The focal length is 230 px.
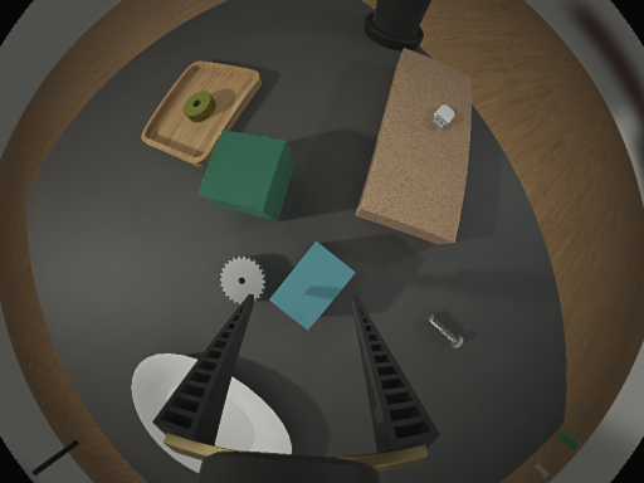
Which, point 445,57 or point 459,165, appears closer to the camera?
point 459,165

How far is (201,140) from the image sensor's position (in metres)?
0.23

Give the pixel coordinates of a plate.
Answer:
(238, 418)

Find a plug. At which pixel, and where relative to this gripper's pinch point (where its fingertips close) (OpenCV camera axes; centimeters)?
(443,116), offset (13.5, -16.6, 2.2)

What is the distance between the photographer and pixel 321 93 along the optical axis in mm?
236

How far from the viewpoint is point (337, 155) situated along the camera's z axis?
0.762 feet

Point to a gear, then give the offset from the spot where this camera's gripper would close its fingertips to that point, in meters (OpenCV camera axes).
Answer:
(247, 272), offset (-0.056, -0.013, 0.044)

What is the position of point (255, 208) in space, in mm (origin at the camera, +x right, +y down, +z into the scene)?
(-49, -25, 169)

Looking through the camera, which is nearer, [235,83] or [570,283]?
[235,83]

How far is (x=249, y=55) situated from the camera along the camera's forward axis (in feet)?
0.79

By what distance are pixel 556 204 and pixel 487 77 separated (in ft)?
2.96

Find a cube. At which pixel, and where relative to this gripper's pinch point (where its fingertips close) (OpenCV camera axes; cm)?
[248,174], offset (-4.3, -9.4, 0.5)

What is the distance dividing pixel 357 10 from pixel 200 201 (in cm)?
38.6

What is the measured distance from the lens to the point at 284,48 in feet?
0.79

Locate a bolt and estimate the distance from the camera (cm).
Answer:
(454,338), 21.2 cm

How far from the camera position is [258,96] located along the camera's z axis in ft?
0.78

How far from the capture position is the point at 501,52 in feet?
3.19

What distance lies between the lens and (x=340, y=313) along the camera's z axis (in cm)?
22.4

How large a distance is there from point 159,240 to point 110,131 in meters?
0.23

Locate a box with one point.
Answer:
[420,152]

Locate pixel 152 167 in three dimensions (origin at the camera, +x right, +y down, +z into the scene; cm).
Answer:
(-21.4, -9.3, 23.2)

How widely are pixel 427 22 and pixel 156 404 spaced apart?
210.3 cm

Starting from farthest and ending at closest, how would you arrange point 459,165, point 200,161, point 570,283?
1. point 570,283
2. point 200,161
3. point 459,165
